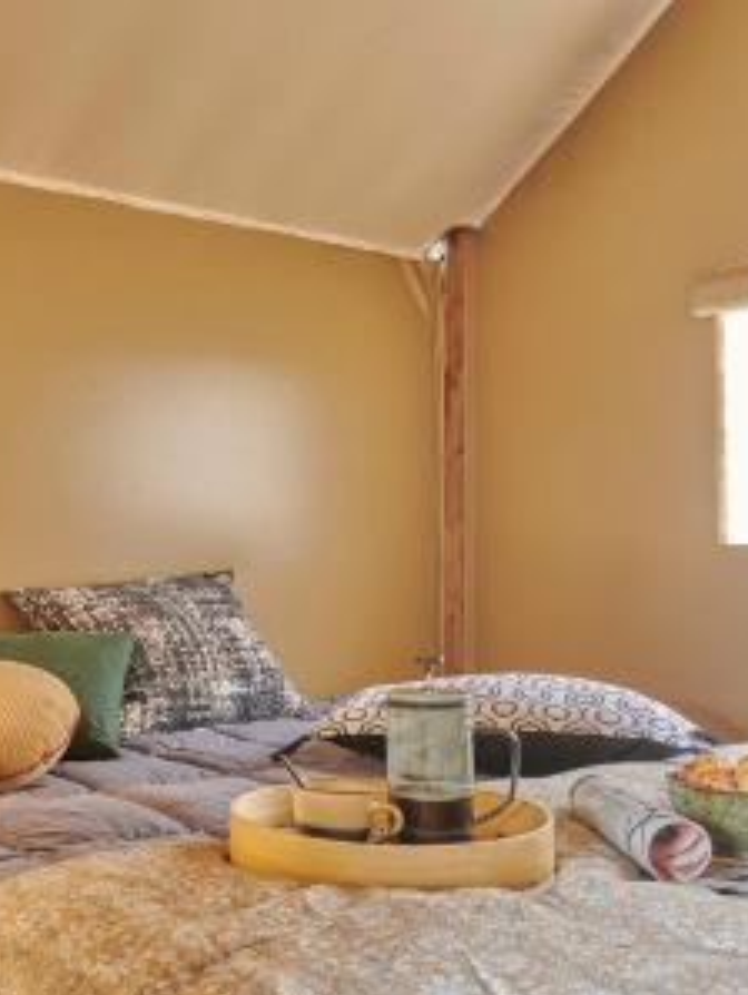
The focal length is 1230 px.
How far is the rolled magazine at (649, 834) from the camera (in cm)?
142.5
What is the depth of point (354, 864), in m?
1.348
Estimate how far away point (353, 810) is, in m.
1.481
